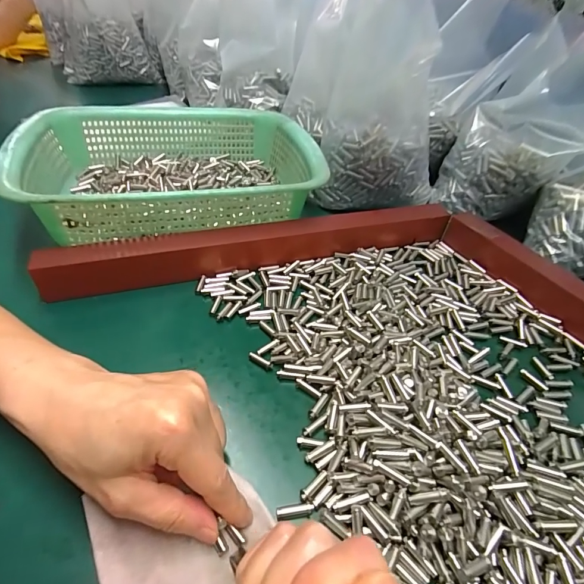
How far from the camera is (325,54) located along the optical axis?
1.454 feet

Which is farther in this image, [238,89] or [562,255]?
[238,89]

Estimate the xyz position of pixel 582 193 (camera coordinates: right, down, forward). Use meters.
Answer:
(0.278, -0.095, 0.349)

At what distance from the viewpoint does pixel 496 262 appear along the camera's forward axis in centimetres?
36.3

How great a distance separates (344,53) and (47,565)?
504 millimetres

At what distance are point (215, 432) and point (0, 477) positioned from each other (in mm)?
131

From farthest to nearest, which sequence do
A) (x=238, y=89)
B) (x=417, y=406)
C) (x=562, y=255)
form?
(x=238, y=89)
(x=562, y=255)
(x=417, y=406)

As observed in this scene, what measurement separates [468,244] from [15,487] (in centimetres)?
41.8

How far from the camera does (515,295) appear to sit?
0.341 metres

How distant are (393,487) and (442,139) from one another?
415mm

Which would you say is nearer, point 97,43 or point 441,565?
point 441,565

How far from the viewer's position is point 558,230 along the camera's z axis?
1.154 ft

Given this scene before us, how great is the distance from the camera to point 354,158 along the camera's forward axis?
393mm

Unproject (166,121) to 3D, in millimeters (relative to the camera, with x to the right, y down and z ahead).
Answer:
(-157, -215, 453)

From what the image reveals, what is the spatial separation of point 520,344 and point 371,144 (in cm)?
23.9

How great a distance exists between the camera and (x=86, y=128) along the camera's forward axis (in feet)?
1.418

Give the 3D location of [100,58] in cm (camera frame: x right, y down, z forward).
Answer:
(-37.0, -45.1, 69.4)

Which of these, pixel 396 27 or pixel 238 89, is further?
pixel 238 89

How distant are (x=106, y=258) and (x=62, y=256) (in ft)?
0.109

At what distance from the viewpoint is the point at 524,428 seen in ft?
0.817

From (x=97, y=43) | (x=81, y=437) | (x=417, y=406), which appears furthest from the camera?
(x=97, y=43)

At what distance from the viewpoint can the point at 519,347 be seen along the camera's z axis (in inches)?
11.95

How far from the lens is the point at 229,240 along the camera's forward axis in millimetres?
329
